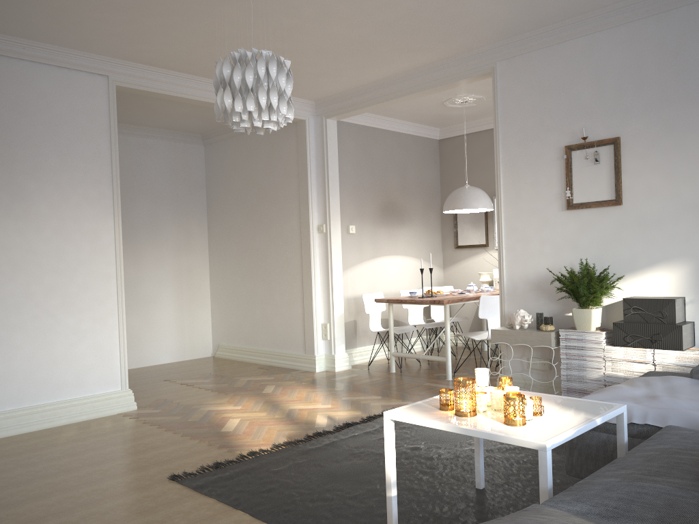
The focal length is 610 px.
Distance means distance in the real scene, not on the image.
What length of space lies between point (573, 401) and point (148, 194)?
5836 mm

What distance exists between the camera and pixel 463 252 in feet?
25.1

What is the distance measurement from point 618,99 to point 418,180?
139 inches

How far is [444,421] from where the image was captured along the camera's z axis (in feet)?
7.51

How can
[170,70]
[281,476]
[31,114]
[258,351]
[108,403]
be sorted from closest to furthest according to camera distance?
[281,476], [31,114], [108,403], [170,70], [258,351]

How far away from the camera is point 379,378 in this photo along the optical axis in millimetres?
5801

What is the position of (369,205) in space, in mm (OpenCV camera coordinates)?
(230, -752, 6904)

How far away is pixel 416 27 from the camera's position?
14.2 feet

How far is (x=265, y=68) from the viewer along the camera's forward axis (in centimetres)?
277

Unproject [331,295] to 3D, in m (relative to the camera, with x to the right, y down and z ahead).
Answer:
(-0.19, 0.25, 6.29)

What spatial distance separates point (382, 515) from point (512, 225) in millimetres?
2794

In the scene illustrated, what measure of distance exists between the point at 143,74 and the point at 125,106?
1.32 metres

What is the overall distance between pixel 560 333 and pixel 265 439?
2144 millimetres

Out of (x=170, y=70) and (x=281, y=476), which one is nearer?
(x=281, y=476)

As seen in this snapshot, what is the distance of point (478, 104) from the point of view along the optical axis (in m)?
6.52

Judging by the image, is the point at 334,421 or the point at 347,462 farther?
the point at 334,421

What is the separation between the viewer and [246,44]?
455cm

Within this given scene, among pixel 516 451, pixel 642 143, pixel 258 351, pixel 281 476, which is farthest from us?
pixel 258 351

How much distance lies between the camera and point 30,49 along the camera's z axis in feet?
14.3

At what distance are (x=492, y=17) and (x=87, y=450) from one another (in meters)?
3.94

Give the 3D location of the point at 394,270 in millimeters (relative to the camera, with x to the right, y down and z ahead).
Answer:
(540, -12, 7195)

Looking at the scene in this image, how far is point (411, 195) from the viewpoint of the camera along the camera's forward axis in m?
7.45

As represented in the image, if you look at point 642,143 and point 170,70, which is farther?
point 170,70
